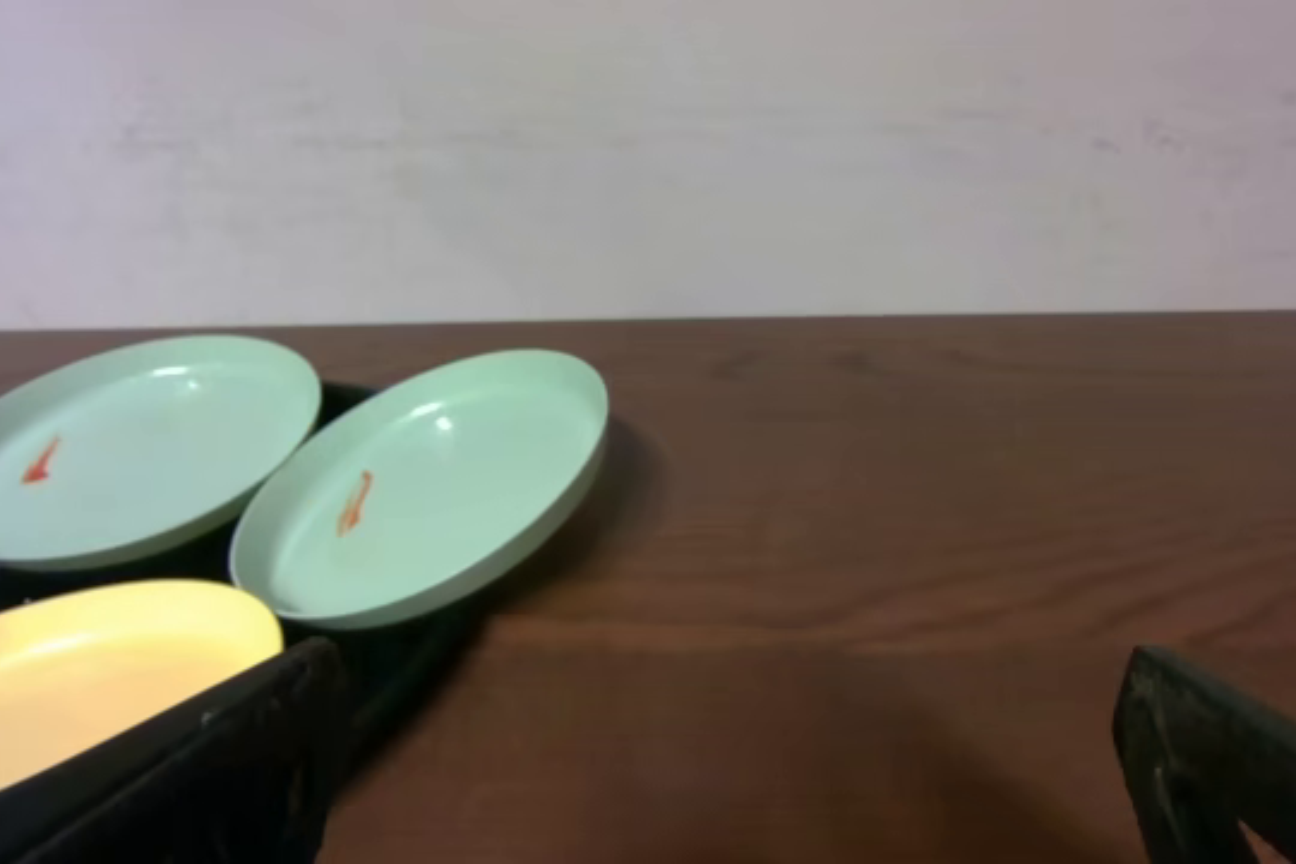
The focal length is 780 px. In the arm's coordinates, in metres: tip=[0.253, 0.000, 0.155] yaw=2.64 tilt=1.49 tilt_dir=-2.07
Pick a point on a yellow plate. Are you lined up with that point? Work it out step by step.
Yellow plate: at (82, 661)
Where the gripper would land if lowered straight down: below the picture
Error right in the picture ≈ -0.265 m
Error up in the picture ≈ 0.156 m
Picture right, in the arm's axes = (cos(yaw), sin(yaw)) = (cos(2.64), sin(2.64)) = (-0.877, 0.481)
Picture up, in the arm's axes = (-sin(yaw), cos(yaw)) = (-0.481, -0.877)
Move = error right × picture right + error up × picture up = -0.265 × (-0.877, 0.481) + 0.156 × (-0.481, -0.877) = (0.157, -0.264) m
New position = tip + move = (0.253, 0.000) + (0.157, -0.264) = (0.410, -0.264) m
Length of the move = √(0.157² + (-0.264)²) = 0.307 m
Lined up (within 0.02 m)? 0.307 ≥ 0.02, so no
